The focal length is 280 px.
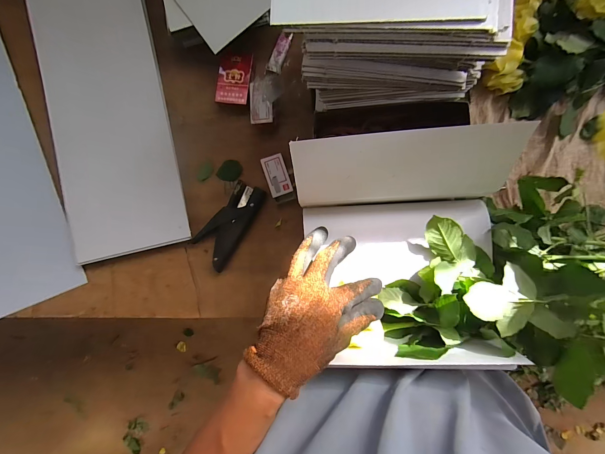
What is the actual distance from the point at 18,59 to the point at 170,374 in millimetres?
1556

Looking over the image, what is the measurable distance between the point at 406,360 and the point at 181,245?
0.400m

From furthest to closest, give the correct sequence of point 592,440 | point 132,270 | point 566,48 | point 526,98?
point 592,440 > point 132,270 > point 526,98 > point 566,48

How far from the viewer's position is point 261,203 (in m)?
0.474

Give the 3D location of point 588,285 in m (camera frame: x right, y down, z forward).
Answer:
(0.270, 0.055, 0.266)

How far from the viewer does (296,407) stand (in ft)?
0.967

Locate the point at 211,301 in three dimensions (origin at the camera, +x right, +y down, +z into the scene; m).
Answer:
(-0.161, 0.131, 0.501)

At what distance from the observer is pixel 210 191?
50.0 centimetres

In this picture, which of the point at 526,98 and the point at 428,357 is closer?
the point at 428,357

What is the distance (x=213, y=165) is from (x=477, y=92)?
0.450 metres

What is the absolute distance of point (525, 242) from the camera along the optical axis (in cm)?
29.2

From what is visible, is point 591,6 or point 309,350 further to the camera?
point 591,6

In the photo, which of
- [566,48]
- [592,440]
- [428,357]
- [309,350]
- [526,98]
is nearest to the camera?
[309,350]

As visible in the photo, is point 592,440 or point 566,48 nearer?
point 566,48

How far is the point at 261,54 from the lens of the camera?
1.556ft

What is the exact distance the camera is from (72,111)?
1.674 ft

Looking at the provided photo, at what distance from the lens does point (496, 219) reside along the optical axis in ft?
1.071

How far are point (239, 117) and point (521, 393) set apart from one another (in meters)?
0.554

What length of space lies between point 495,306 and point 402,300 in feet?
0.282

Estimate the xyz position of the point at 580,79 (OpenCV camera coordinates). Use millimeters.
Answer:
(400, -211, 405)

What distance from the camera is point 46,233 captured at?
0.695 metres

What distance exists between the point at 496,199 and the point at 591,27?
0.253m

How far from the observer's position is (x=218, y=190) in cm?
49.9
